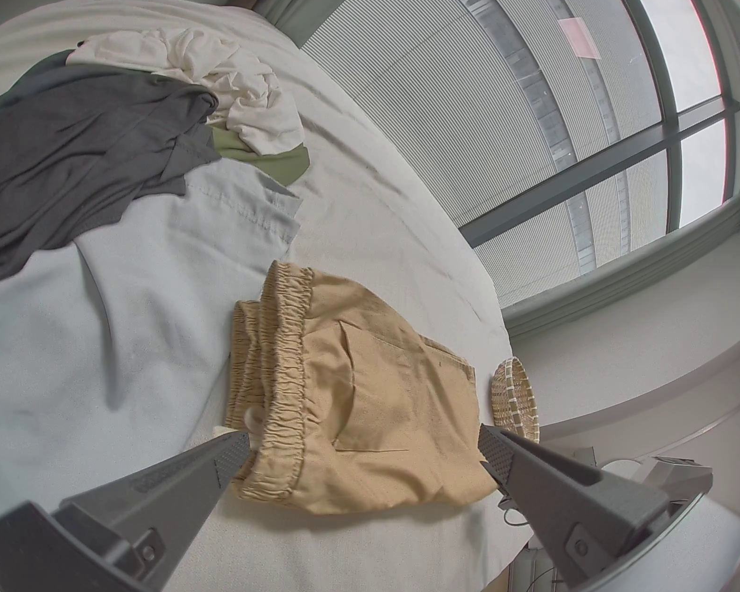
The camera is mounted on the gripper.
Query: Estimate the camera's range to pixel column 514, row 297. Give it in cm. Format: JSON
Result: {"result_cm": 173.7}
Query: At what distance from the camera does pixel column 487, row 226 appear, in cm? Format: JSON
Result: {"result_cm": 135.8}
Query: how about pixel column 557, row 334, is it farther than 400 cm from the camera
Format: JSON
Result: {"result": false}
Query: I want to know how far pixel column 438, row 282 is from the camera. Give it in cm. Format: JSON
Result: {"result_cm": 58.9}
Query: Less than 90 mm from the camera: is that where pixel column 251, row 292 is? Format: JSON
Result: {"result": false}
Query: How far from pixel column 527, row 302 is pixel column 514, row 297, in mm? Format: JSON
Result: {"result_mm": 116}
